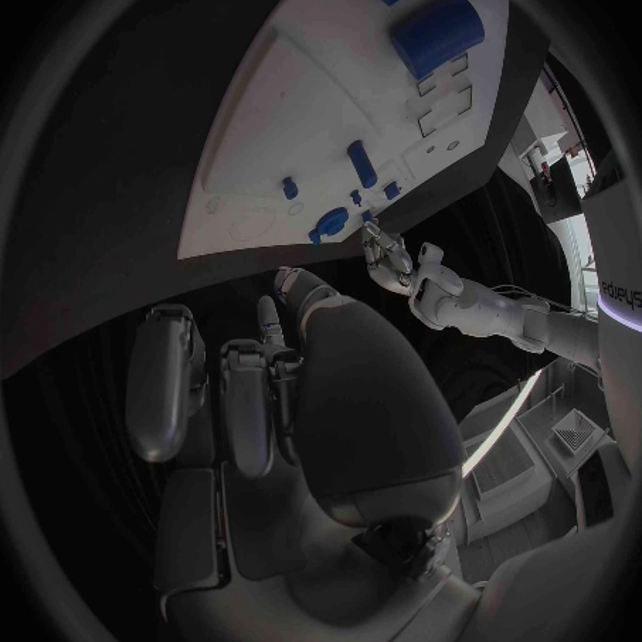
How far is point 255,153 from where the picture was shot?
117 mm

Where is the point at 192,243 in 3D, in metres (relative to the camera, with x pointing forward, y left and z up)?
(0.186, 0.151, 0.074)

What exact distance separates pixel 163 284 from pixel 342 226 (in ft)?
1.019

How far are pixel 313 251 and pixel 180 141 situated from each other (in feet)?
1.272

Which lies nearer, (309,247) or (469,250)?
(309,247)

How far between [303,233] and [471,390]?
4.267 feet

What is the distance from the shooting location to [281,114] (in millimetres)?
96

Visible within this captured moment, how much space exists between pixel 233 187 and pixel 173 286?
199 mm

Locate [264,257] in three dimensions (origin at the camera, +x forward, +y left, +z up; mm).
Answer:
(349, 109, 99)

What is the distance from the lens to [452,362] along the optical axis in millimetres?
965

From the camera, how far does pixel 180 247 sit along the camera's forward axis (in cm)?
17.9

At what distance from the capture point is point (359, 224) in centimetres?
42.5

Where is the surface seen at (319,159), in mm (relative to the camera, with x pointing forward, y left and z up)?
(157, 1, 123)

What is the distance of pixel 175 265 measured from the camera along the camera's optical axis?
207 millimetres

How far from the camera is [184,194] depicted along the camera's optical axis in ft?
0.431

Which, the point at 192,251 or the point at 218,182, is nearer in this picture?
the point at 218,182

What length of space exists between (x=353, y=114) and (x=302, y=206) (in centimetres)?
13.8

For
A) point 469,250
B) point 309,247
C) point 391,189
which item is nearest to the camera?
point 391,189

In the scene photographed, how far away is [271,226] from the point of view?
0.254m

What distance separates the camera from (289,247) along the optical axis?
0.368m

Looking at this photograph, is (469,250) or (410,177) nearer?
(410,177)

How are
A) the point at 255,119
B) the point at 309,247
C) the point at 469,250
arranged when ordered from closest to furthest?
the point at 255,119 → the point at 309,247 → the point at 469,250

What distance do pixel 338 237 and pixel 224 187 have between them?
0.350 meters
